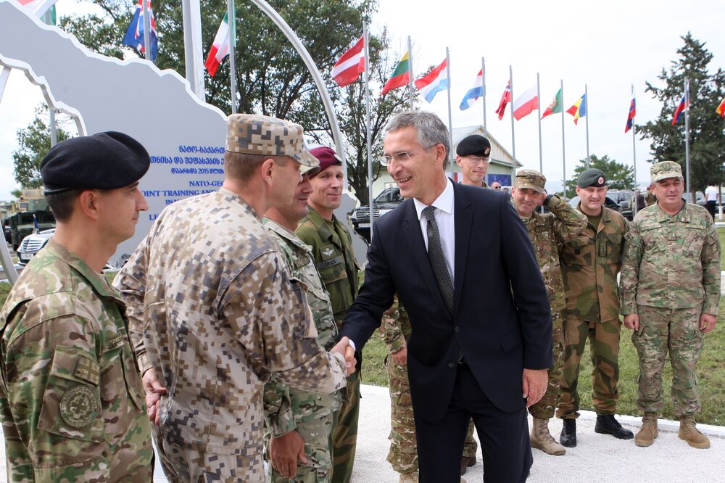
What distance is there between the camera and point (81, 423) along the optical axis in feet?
4.44

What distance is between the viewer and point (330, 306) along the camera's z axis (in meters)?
2.48

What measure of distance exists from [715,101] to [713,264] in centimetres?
3728

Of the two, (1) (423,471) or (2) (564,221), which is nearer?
(1) (423,471)

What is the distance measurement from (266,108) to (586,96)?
13567mm

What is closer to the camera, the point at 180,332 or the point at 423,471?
the point at 180,332

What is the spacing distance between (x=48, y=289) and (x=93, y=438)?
40cm

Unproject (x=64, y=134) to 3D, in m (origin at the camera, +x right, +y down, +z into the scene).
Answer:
(-9.52, -3.42, 17.27)

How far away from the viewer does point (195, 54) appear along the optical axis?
4.31m

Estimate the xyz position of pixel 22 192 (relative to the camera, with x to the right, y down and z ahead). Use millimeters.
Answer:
(-24314, -3503, 38656)

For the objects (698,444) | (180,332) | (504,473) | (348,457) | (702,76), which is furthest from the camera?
(702,76)

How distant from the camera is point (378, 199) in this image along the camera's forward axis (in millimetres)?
19109

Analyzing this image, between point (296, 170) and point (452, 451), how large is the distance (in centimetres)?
147

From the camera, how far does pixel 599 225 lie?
167 inches

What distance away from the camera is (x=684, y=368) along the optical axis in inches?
159

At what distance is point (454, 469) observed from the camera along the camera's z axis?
2.46 metres

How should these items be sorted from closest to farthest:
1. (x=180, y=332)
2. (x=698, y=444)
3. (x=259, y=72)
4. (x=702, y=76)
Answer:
(x=180, y=332)
(x=698, y=444)
(x=259, y=72)
(x=702, y=76)

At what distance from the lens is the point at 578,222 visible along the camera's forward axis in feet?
13.1

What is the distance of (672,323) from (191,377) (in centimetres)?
376

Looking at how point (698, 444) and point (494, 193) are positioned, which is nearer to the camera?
point (494, 193)

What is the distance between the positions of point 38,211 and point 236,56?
12166 mm

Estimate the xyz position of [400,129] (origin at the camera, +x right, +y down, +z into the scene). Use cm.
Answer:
(17, -50, 241)

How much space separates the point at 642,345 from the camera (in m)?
4.16
